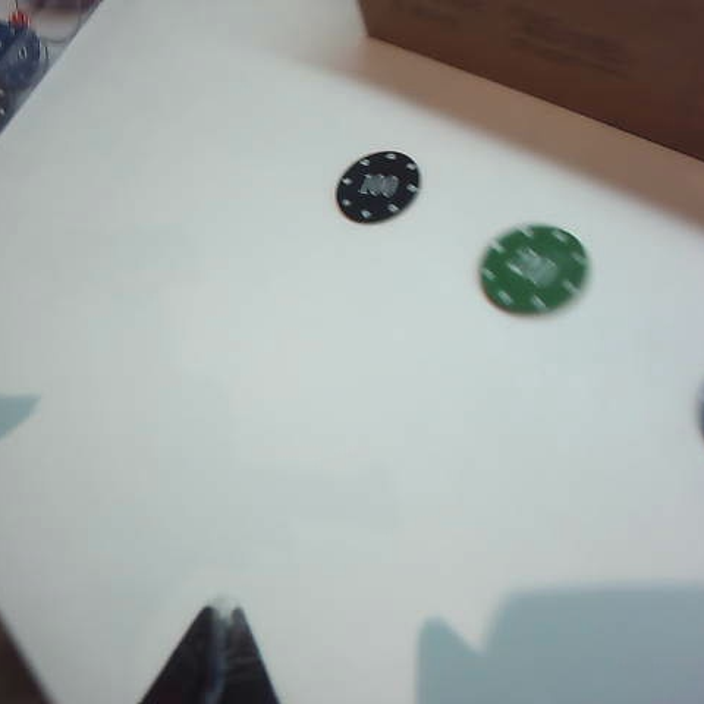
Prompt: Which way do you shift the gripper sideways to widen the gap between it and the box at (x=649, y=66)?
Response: left

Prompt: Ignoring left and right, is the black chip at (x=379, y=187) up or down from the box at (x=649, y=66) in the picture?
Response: down

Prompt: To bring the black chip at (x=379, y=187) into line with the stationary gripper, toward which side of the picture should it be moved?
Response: left

